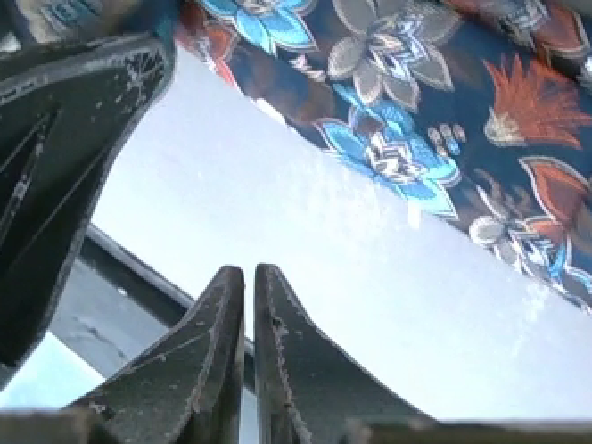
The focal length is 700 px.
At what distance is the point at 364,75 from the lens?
6.16 inches

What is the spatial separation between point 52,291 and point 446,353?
127 millimetres

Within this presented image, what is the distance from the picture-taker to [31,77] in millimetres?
125

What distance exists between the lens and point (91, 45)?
140 mm

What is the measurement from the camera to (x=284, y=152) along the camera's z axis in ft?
0.696

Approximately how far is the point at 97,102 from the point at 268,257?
0.121m

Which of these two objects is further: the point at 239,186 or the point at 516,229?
the point at 239,186

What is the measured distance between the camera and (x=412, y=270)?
8.15 inches

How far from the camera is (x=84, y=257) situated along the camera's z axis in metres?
0.373

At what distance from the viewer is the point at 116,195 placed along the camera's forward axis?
30.4cm

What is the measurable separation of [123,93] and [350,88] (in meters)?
0.052

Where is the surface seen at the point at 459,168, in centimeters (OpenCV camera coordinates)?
(3.6, -1.2, 15.8)

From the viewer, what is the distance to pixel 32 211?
0.139m

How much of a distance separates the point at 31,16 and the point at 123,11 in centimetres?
2.5

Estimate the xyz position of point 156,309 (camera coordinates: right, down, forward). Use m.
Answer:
(-0.071, 0.044, 0.354)

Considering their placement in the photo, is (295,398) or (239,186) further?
(239,186)

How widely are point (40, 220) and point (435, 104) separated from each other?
0.286 feet

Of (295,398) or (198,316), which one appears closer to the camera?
(295,398)

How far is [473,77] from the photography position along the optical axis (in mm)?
142

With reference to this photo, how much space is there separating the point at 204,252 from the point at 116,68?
0.146 metres

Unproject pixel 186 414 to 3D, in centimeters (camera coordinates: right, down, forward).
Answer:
(-1.2, 2.0, 7.5)

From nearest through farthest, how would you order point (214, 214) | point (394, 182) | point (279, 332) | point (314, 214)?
point (279, 332), point (394, 182), point (314, 214), point (214, 214)

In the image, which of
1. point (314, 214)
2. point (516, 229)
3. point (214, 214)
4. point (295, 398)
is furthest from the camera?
point (214, 214)
